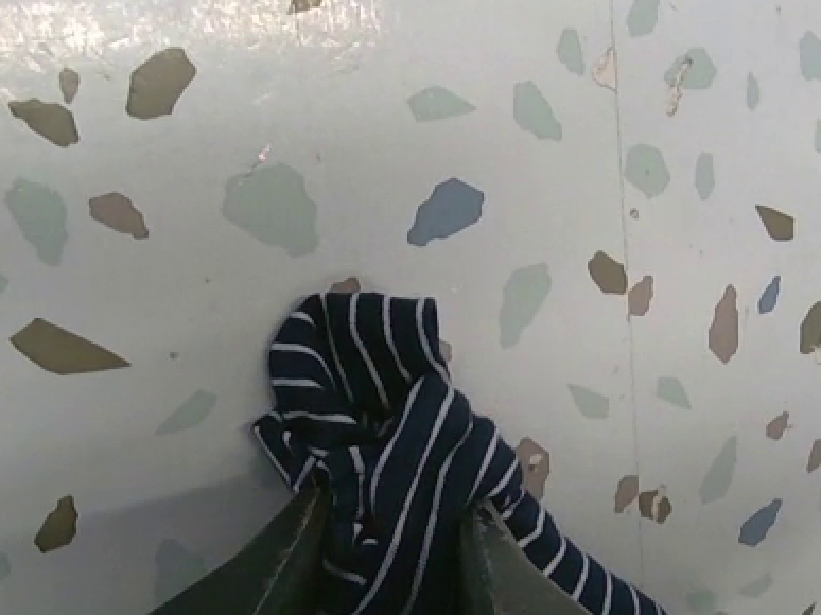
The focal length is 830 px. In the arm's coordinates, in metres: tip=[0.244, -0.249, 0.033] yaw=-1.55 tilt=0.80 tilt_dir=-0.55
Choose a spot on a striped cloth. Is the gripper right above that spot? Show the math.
Striped cloth: at (372, 423)
Spot straight below the gripper: (394, 512)
Offset right in the image ≈ 0.000 m
Offset up in the image ≈ 0.015 m
Image right, in the arm's axes = (cos(yaw), sin(yaw)) = (cos(-1.55), sin(-1.55)) = (0.021, -1.000)
Image up, in the arm's axes = (-sin(yaw), cos(yaw)) = (1.000, 0.021)
Move = offset right · image right + offset up · image up = 0.000 · (0.021, -1.000) + 0.015 · (1.000, 0.021) = (0.015, 0.000) m
Goal = tip + move = (0.244, -0.249) + (0.015, 0.000) = (0.259, -0.249) m
Length of the move = √(0.015² + 0.000²) = 0.015 m
Lined up (within 0.02 m)? 0.015 < 0.02, so yes
